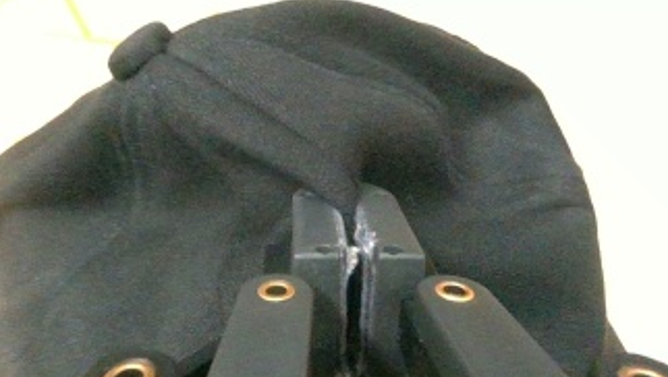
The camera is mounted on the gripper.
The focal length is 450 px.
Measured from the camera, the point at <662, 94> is 28.4 cm away.
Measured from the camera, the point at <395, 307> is 8.2 cm away.
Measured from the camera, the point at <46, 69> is 26.4 cm away.
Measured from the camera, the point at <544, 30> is 30.6 cm away.
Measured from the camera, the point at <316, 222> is 9.4 cm away.
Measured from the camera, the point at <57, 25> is 28.3 cm away.
